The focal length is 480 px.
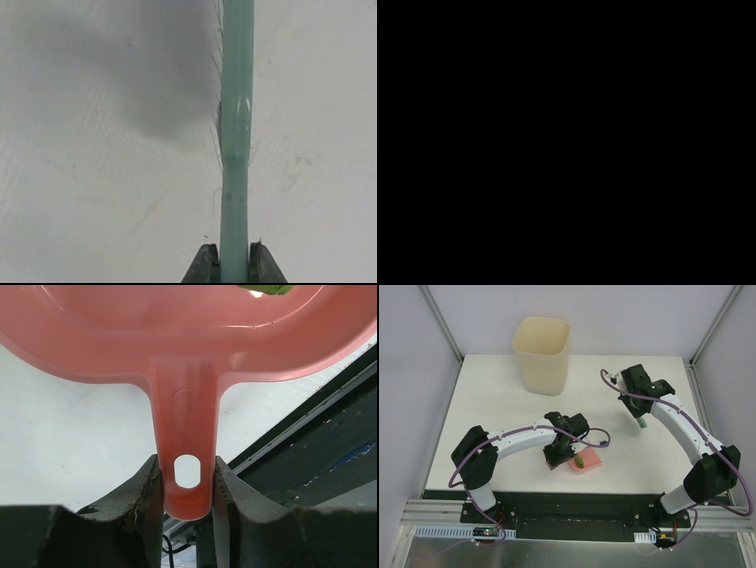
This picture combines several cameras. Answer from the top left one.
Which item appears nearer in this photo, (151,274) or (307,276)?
(151,274)

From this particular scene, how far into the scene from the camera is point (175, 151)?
1.023ft

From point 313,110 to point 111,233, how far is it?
0.529ft

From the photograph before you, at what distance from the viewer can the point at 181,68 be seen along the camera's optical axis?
0.295 metres

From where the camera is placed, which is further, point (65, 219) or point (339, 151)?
point (339, 151)

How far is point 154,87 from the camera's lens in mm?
295

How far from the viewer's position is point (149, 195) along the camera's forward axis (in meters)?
0.317

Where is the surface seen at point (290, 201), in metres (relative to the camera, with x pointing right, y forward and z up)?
(0.076, 0.352, -0.045)

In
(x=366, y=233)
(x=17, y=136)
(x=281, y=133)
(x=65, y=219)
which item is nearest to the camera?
(x=17, y=136)

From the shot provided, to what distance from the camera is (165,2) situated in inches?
11.06

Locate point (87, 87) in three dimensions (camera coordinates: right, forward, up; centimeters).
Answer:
(-5.7, 28.4, 3.0)

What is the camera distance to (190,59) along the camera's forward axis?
0.969 ft

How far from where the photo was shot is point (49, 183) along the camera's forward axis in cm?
29.5

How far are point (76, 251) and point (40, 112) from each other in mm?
93

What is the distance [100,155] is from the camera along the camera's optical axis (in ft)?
0.979

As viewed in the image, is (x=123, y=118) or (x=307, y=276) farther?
(x=307, y=276)

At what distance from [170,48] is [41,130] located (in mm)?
87

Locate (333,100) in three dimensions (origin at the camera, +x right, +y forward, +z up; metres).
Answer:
(0.102, 0.335, 0.030)

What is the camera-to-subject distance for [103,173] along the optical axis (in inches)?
11.91

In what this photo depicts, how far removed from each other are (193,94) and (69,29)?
3.13 inches

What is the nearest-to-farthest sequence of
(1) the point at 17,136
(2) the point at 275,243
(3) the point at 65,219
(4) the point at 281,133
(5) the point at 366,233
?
(1) the point at 17,136 < (3) the point at 65,219 < (4) the point at 281,133 < (2) the point at 275,243 < (5) the point at 366,233

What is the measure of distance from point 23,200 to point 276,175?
0.168 metres
